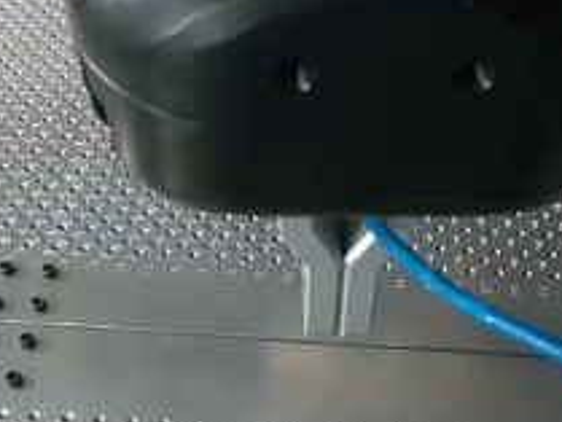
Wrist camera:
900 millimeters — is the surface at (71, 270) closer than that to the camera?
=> Yes
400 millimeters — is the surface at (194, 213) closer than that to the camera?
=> No
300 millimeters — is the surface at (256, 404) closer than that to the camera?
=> No
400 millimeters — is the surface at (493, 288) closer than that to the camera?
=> No
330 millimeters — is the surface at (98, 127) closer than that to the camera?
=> No
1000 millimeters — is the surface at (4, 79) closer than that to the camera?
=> Yes
